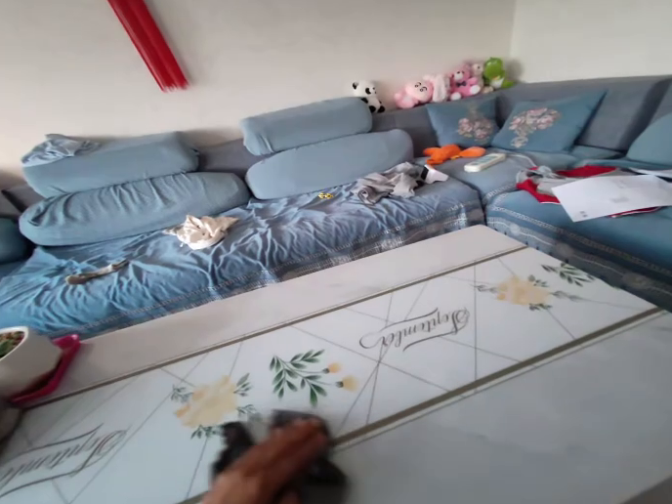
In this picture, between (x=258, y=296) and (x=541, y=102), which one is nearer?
(x=258, y=296)

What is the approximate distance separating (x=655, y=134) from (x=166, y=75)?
78.72 inches

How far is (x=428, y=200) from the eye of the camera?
114.1cm

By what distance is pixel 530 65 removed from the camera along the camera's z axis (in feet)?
5.005

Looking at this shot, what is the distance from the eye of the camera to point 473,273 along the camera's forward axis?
26.12 inches

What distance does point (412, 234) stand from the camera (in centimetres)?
115.1

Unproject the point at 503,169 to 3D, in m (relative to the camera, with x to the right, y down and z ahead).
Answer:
(0.721, -0.471, 1.236)

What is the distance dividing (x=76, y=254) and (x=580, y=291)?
70.50 inches

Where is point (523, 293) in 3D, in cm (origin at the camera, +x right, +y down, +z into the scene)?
(36.9, 10.5, 59.2)

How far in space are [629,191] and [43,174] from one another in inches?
85.14

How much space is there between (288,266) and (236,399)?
2.041 ft

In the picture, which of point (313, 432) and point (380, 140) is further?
point (380, 140)

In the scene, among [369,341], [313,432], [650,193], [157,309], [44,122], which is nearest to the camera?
[313,432]

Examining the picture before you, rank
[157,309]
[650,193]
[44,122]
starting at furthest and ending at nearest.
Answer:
[44,122] > [157,309] > [650,193]

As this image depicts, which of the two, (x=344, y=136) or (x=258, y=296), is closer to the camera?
(x=258, y=296)

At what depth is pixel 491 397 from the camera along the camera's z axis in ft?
1.432

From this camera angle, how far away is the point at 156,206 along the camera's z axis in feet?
4.492

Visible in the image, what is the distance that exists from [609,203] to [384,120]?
114.7 cm

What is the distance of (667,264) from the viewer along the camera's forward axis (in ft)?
2.356

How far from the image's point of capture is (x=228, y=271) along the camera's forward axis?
3.454 feet

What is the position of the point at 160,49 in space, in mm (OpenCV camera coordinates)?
(-725, -1108, 1200)

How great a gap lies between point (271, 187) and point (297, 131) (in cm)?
36.7

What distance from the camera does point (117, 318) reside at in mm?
1081
